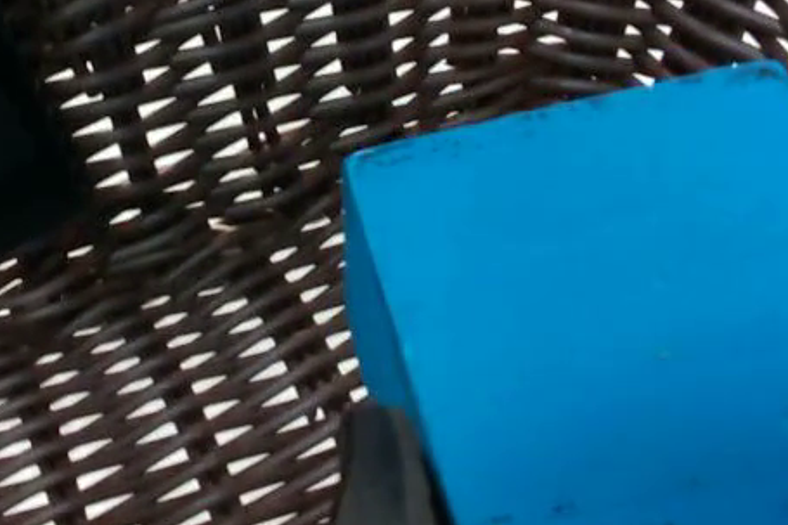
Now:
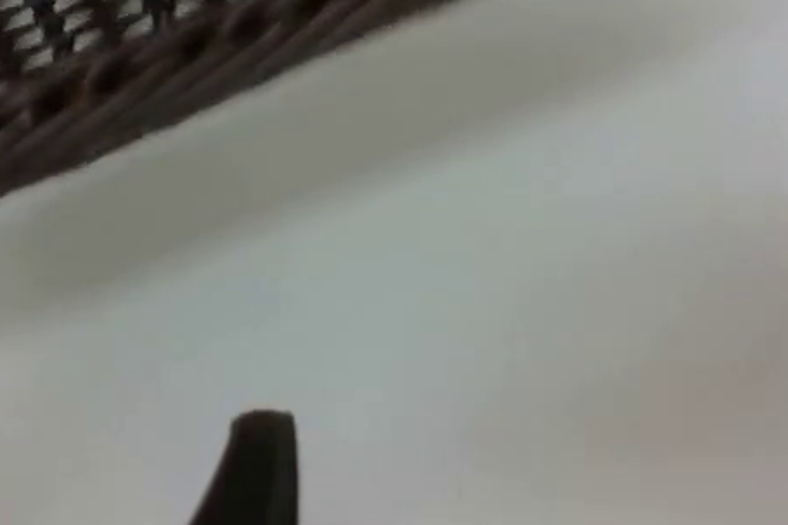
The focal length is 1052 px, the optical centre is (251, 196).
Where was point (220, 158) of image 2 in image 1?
out of view
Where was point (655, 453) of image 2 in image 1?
out of view
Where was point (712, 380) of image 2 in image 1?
out of view
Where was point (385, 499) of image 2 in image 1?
out of view
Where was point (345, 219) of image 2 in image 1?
out of view
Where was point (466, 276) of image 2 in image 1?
out of view
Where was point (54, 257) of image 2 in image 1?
out of view
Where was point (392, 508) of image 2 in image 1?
out of view
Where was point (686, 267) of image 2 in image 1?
out of view
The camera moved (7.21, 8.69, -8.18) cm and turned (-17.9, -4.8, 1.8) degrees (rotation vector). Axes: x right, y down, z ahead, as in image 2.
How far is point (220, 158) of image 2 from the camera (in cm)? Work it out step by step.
Same point in image 1: out of view, so can't triangulate
Depth by eye ≈ 39.2 cm
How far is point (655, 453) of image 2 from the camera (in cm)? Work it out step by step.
Same point in image 1: out of view, so can't triangulate
Depth by eye ≈ 33.7 cm
